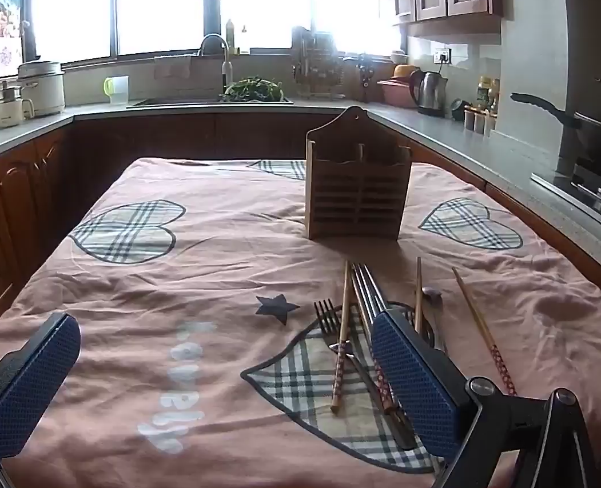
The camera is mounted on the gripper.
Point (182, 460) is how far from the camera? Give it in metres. 0.20m or so.
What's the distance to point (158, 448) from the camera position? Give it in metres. Its depth is about 0.20m.
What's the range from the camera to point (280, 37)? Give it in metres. It's roughly 2.01m from the lens.
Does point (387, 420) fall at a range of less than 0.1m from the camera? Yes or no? No
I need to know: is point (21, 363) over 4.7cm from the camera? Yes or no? Yes
